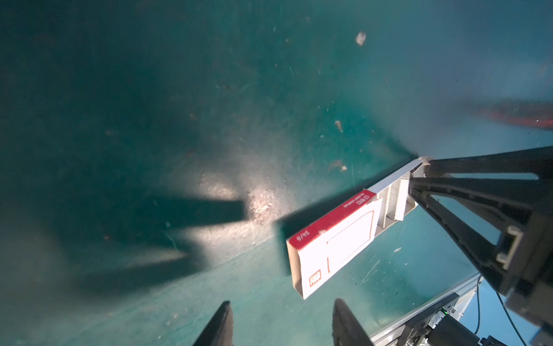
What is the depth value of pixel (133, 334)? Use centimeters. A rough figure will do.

10 centimeters

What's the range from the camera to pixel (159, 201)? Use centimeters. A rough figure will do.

9 centimeters

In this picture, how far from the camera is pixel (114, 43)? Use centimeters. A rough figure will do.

6 centimeters

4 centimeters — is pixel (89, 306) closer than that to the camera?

nope

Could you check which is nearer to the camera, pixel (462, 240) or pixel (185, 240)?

pixel (185, 240)

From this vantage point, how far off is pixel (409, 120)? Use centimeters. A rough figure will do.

15 centimeters

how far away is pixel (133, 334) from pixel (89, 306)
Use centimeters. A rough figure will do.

3 centimeters

